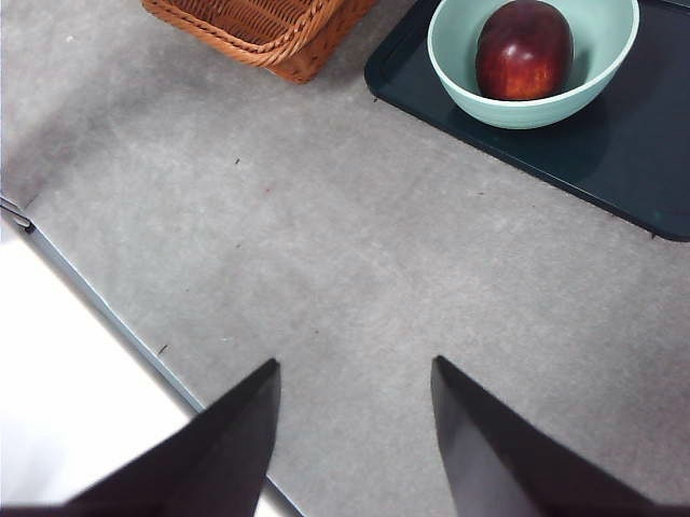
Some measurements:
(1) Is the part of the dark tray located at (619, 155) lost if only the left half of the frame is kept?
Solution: Yes
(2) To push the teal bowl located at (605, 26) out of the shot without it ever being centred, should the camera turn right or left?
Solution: Left
